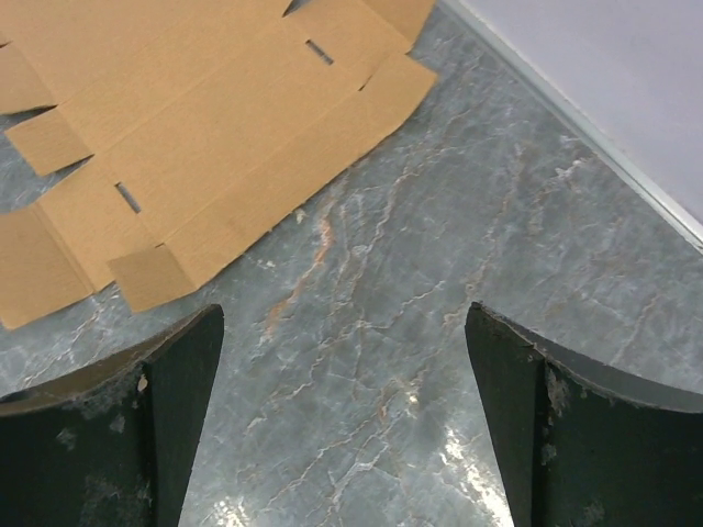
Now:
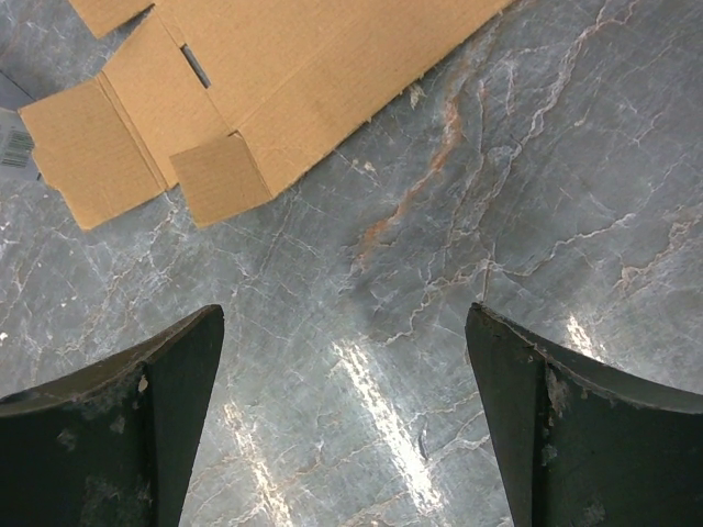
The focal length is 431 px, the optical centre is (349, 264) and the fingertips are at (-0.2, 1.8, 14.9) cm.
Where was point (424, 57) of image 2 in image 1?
[305, 191]
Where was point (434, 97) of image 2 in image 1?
[312, 216]
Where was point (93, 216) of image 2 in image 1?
[20, 317]
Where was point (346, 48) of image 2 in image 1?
[250, 186]
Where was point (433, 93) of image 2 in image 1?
[312, 214]
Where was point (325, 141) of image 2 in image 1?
[238, 246]
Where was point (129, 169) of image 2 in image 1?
[58, 277]
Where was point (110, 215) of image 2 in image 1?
[37, 316]
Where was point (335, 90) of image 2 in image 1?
[244, 212]
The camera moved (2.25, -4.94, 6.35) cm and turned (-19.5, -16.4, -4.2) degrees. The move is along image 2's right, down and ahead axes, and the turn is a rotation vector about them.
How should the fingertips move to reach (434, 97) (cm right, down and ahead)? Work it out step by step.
Match in image 1: (312, 216)
Lens distortion: small
Without the rotation = (312, 216) rotated by (19.5, 16.4, 4.2) degrees = (451, 54)
Disparity in y = 54 - 97 = -43 px
Pixels from centre = 54 - 264 = -210 px
Depth = (focal length × move down - pixels from centre × move ahead) / disparity = (431 × (-4.94) - (-210) × 6.35) / (-43) = (-2129.14 - (-1333.5)) / (-43) = -795.64 / (-43) = 18.5 cm
Right of the camera = (x - centre x) × depth / focal length = (434 - 349) × 18.5 / 431 = 3.6 cm
Down from the camera = (y - centre y) × depth / focal length = (97 - 264) × 18.5 / 431 = -7.2 cm
Offset = (right, down, depth) - fingertips = (3.6, -7.2, 18.5) - (-0.2, 1.8, 14.9) = (3.8, -9.0, 3.6) cm
Would the fingertips close on that exact spot? no
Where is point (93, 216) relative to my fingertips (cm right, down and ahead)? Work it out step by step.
Match in image 1: (20, 317)
Lens distortion: small
Without the rotation = (20, 317) rotated by (19.5, 16.4, 4.2) degrees = (182, 154)
Disparity in x = 182 - 93 = 89 px
Pixels from centre = 182 - 349 = -167 px
Depth = (focal length × move right - pixels from centre × move ahead) / disparity = (431 × 2.25 - (-167) × 6.35) / 89 = (969.75 - (-1060.45)) / 89 = 2030.2 / 89 = 22.8 cm
Right of the camera ≈ -13.7 cm
Down from the camera ≈ -2.5 cm
Offset = (right, down, depth) - fingertips = (-13.7, -2.5, 22.8) - (-0.2, 1.8, 14.9) = (-13.5, -4.3, 7.9) cm
Would the fingertips close on that exact spot? no
